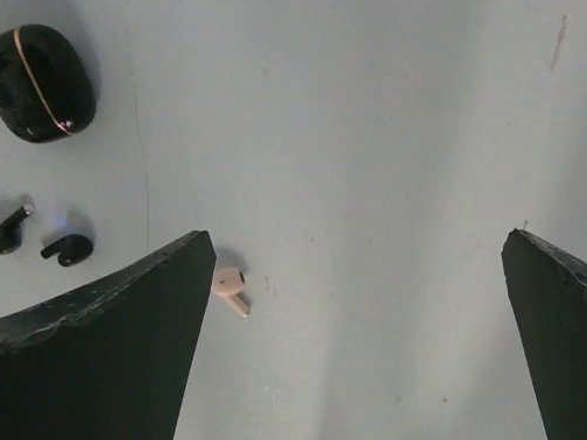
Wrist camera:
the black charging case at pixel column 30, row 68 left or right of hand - left
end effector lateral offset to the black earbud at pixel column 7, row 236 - left by 19 cm
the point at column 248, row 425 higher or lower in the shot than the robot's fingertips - lower
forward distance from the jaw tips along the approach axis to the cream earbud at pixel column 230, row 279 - 5 cm
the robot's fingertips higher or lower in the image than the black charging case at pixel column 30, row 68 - lower
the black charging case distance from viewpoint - 22 cm
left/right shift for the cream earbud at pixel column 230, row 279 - left by 7 cm
